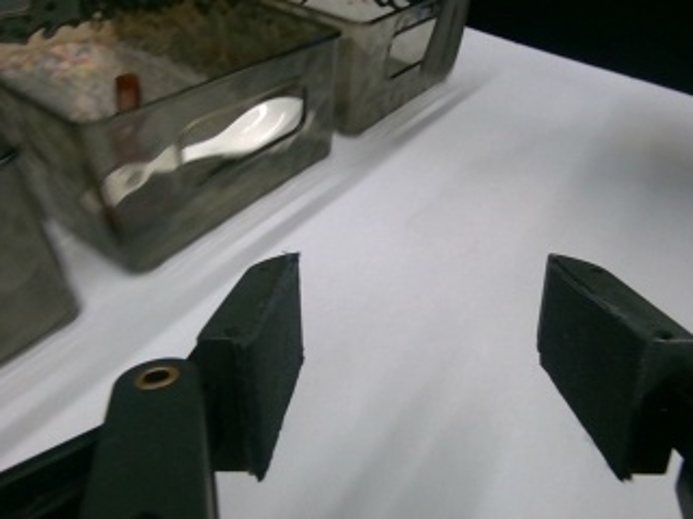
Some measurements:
- Estimate how far from the lens the red-handled spoon at (237, 124) is.
- around 8.8 inches
- Estimate how far from the lens the point at (310, 290) is.
- around 8.8 inches
- Estimate how far from the lens the point at (676, 342) is.
- around 2.6 inches
- Estimate how far from the lens the point at (659, 347) is.
- around 2.6 inches
- Estimate how far from the lens the point at (157, 407) is.
- around 2.4 inches
